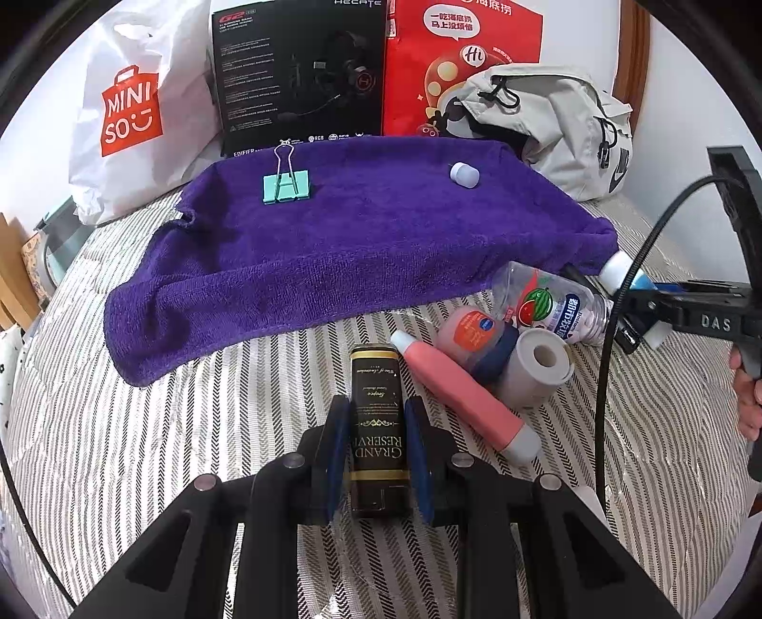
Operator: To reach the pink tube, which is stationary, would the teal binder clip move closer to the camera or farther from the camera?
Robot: Closer
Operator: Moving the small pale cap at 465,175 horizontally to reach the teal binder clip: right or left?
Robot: Left
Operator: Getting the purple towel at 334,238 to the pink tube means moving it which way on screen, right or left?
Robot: Right
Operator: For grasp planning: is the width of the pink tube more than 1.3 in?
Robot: Nope
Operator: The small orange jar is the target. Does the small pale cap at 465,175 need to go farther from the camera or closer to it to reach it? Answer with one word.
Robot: Closer
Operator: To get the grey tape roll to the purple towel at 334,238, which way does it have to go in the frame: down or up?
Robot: Up
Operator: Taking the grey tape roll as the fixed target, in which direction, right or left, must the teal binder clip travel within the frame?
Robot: Right
